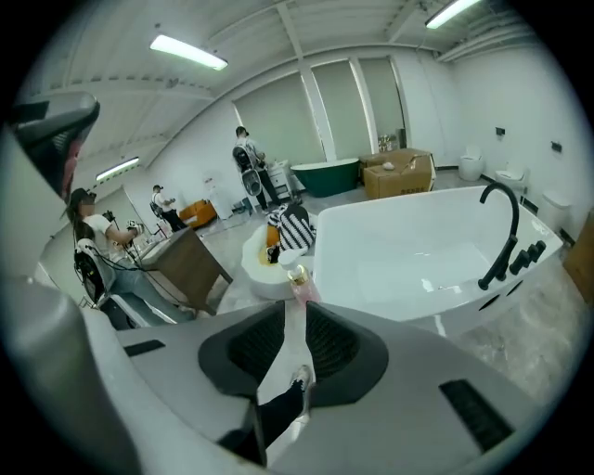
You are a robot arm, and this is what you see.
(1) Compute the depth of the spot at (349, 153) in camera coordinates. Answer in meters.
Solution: ~2.446 m
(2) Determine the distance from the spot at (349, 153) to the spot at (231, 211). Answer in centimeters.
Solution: ~301.7 cm
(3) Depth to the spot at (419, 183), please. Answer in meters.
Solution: ~1.318 m
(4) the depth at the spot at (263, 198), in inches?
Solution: ~103.5 in
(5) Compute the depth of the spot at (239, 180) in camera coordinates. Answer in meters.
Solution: ~2.975 m
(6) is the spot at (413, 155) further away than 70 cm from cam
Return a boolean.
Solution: true
